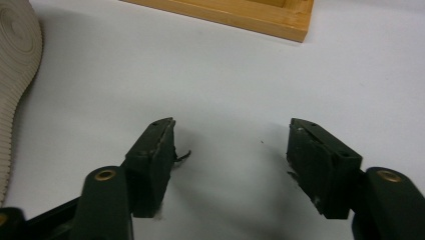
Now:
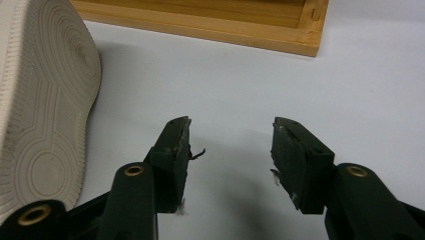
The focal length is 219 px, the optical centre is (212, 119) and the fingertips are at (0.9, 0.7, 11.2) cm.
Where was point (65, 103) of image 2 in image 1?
out of view
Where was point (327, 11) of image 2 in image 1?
out of view
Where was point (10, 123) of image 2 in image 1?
out of view
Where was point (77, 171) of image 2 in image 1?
[1, 171]
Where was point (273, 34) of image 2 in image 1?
[256, 12]
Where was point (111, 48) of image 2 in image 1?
[57, 16]
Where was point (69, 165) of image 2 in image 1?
out of view
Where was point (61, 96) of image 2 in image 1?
out of view
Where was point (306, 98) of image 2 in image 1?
[292, 89]
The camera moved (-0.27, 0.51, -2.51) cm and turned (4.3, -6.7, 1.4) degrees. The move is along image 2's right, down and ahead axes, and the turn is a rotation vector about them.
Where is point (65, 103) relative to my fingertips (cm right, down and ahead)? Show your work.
Match in image 1: out of view, so can't triangulate
Estimated depth ≈ 13.0 cm
Right of the camera = (x − centre x) × depth / focal length = (65 − 212) × 13.0 / 219 = -8.7 cm
Down from the camera = (y − centre y) × depth / focal length = (103 − 119) × 13.0 / 219 = -0.9 cm
From the fingertips = (right, down, depth) − fingertips = (-8.7, -0.9, 13.0) − (0.9, 0.7, 11.2) = (-9.6, -1.6, 1.8) cm
Would closing now pinch that exact spot? no
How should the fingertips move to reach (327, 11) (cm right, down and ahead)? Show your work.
Match in image 1: out of view, so can't triangulate
Estimated depth ≈ 20.2 cm
Right of the camera ≈ 10.8 cm
Down from the camera ≈ -10.1 cm
From the fingertips = (right, down, depth) − fingertips = (10.8, -10.1, 20.2) − (0.9, 0.7, 11.2) = (9.9, -10.8, 9.0) cm
Would closing now pinch that exact spot? no
